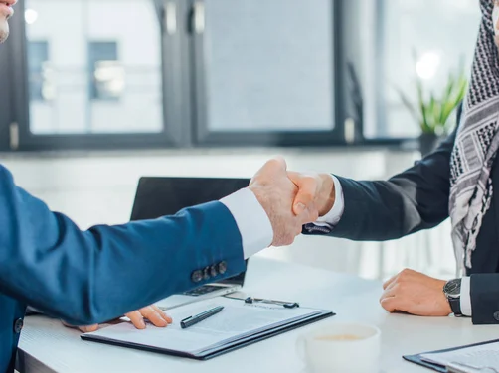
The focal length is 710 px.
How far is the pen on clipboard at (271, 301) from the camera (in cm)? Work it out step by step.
Edge pixels: (244, 299), (299, 306)
Physical size ≈ 10.1 cm
Size in pixels = √((299 − 244)² + (306 − 299)²) = 55 px
Depth = focal length × physical size / size in pixels = 710 × 10.1 / 55 = 130.4 cm
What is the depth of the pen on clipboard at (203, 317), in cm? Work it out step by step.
Edge pixels: (180, 325), (223, 306)
Physical size ≈ 7.8 cm
Size in pixels = √((223 − 180)² + (325 − 306)²) = 47 px
Depth = focal length × physical size / size in pixels = 710 × 7.8 / 47 = 117.8 cm
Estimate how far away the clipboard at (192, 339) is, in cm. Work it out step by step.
Edge pixels: (81, 336), (333, 312)
Physical size ≈ 38.6 cm
Size in pixels = √((333 − 81)² + (336 − 312)²) = 253 px
Depth = focal length × physical size / size in pixels = 710 × 38.6 / 253 = 108.3 cm
